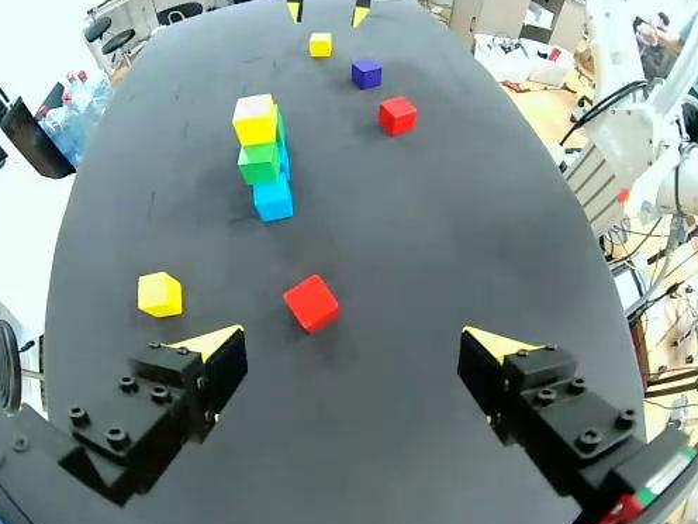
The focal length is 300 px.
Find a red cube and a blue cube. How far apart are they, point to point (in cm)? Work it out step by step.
Red cube: pixel (311, 300), depth ≈ 20.5 cm
Blue cube: pixel (273, 202), depth ≈ 24.8 cm
Difference in the image plane ≈ 8.3 cm
Depth difference = 24.8 - 20.5 = 4.3 cm
Total distance = √(difference in the image plane² + depth difference²) = √(8.3² + 4.3²) = 9.3 cm
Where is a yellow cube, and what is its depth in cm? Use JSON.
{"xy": [158, 288], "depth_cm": 20.5}
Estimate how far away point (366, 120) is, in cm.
33.8
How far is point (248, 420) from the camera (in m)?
0.18
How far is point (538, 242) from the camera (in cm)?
26.0
